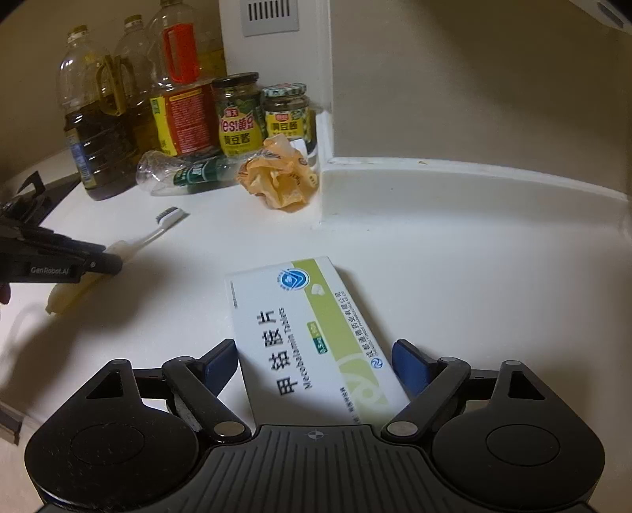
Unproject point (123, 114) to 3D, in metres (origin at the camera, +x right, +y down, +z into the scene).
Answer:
(-0.278, -0.232, 0.327)

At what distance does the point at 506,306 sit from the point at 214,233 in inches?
10.38

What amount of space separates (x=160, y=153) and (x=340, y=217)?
10.51 inches

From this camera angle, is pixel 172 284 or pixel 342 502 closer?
pixel 342 502

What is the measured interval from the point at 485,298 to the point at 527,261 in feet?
0.260

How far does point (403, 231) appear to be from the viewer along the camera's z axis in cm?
25.7

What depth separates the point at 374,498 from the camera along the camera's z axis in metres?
0.037

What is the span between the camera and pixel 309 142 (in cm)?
38.9

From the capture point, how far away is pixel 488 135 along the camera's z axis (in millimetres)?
216

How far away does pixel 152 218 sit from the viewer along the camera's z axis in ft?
1.004

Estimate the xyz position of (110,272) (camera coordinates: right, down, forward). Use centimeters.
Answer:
(-18.3, 0.1, 22.4)

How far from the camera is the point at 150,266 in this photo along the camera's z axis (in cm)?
24.3

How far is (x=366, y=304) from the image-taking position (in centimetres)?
20.2

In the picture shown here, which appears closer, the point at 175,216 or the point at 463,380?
the point at 463,380

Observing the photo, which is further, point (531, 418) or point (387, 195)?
point (387, 195)

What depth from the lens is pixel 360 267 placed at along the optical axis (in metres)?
0.227

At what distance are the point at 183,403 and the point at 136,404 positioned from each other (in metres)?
0.013
